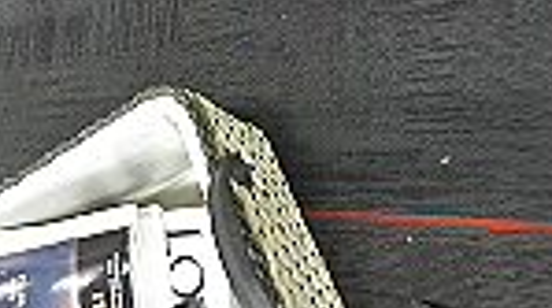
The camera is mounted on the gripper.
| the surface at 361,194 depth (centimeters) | 35.6 |
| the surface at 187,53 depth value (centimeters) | 44.3 |
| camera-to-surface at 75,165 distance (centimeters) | 27.0 |
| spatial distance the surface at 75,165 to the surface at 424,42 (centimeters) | 36.8 |
